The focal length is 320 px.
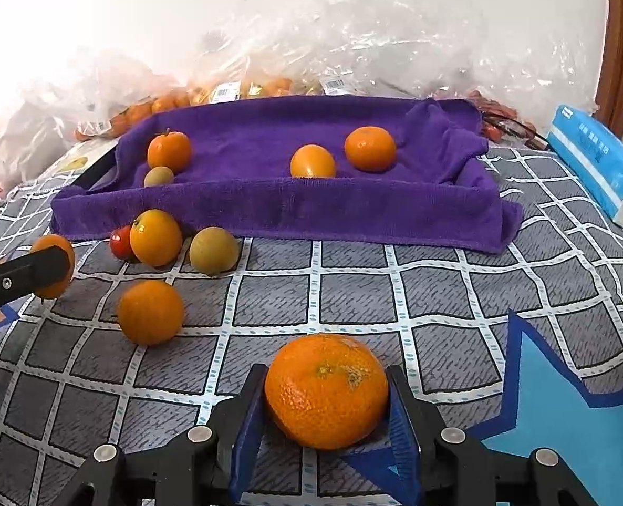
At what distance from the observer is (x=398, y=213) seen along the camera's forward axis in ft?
0.58

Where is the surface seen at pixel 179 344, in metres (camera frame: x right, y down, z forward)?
(-0.063, 0.042, 0.141)

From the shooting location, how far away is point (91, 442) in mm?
99

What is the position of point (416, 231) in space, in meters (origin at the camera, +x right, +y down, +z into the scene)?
(0.060, -0.013, 0.180)

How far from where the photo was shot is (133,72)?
0.37 meters

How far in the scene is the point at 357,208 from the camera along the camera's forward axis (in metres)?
0.18

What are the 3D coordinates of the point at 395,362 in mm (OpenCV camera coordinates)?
(35, 46, 127)

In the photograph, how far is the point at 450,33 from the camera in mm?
285

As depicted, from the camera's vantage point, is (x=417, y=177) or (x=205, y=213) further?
(x=417, y=177)

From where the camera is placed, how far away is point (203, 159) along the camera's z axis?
288 mm

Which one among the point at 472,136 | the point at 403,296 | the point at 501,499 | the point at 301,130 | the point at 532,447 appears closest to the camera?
the point at 501,499

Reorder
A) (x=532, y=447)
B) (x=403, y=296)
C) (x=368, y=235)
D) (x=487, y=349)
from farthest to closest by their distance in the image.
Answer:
(x=368, y=235), (x=403, y=296), (x=487, y=349), (x=532, y=447)

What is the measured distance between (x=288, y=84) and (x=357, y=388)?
433mm

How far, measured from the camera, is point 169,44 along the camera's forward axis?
0.45m

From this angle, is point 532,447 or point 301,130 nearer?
point 532,447

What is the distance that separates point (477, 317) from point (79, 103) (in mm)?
528

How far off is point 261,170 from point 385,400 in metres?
0.21

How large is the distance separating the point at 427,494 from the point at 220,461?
51mm

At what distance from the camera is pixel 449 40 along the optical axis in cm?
29.1

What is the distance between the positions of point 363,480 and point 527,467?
0.06 meters

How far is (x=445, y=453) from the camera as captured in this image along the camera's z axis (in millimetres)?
63

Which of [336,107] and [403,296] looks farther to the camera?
[336,107]

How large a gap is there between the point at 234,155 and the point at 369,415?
0.859 feet
